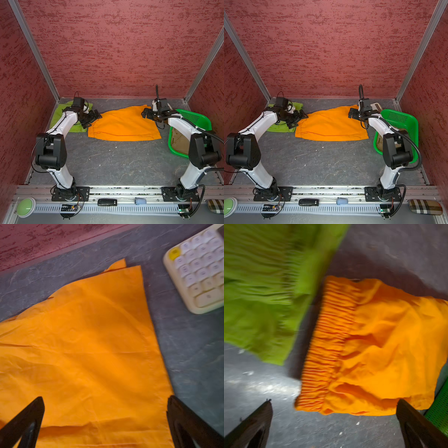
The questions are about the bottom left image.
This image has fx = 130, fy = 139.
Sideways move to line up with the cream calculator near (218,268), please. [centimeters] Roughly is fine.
Right: 18 centimeters

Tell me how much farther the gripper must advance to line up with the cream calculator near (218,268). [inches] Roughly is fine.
About 6 inches

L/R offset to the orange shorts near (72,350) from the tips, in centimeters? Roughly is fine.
Left: 6 centimeters

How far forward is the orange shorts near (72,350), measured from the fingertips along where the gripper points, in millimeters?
About 164 millimeters

